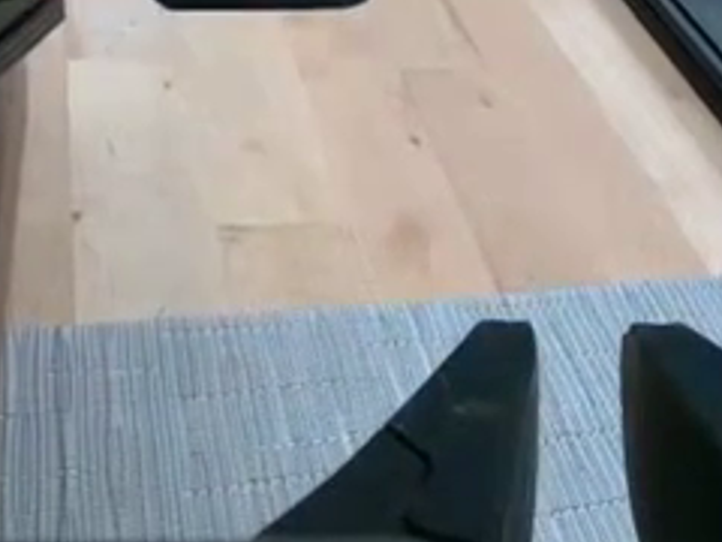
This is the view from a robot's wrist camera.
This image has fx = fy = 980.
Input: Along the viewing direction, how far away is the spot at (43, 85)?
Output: 15.1 in.
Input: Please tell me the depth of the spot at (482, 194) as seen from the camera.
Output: 15.3 in.
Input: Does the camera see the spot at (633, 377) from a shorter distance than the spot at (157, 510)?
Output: Yes.
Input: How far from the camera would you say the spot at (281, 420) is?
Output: 11.6 in.
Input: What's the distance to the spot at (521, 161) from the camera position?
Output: 16.1 in.
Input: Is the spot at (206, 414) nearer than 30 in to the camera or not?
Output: Yes.
